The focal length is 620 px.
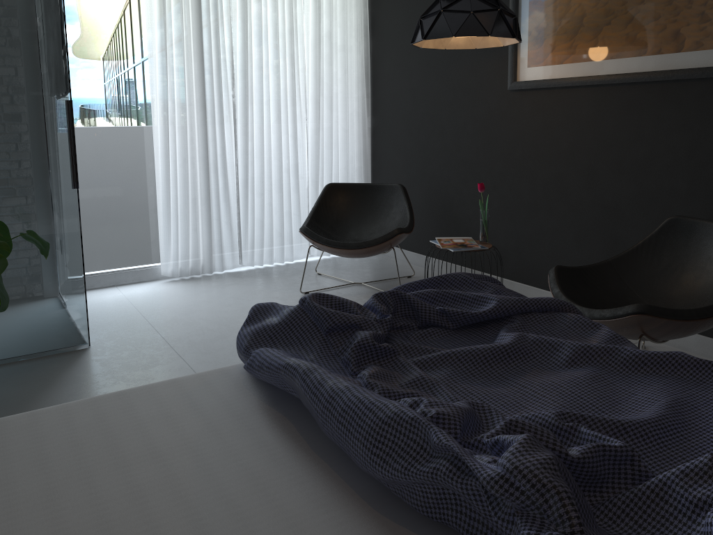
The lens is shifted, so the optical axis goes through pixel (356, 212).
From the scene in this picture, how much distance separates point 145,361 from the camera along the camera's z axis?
3.01m

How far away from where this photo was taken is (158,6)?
4273 mm

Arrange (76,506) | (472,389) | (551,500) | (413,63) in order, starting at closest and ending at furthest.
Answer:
(551,500) → (76,506) → (472,389) → (413,63)

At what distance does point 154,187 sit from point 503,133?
8.25ft

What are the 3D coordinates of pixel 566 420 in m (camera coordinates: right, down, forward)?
(0.43, 0.43, 1.27)

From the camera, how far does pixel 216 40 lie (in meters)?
4.48

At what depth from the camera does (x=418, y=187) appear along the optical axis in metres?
4.82

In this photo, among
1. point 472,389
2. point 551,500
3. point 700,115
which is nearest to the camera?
point 551,500

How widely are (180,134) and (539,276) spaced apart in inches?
105

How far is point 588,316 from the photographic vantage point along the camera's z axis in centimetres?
249

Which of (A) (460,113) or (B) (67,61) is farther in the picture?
(A) (460,113)

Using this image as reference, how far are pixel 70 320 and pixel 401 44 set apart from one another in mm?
3112

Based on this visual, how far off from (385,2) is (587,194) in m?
2.43

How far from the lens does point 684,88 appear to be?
2975 millimetres

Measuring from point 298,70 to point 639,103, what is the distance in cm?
261

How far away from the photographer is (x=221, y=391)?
1.66 metres

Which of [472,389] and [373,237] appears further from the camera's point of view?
[373,237]

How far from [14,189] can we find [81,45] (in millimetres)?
1595

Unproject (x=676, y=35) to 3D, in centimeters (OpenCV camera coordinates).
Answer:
(155, -86, 298)

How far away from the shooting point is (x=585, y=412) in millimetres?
1357

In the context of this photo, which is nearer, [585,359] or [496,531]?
[496,531]

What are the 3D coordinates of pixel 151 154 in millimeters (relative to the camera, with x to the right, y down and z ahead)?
(-1493, -419, 4477)

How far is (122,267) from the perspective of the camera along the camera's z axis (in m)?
4.46
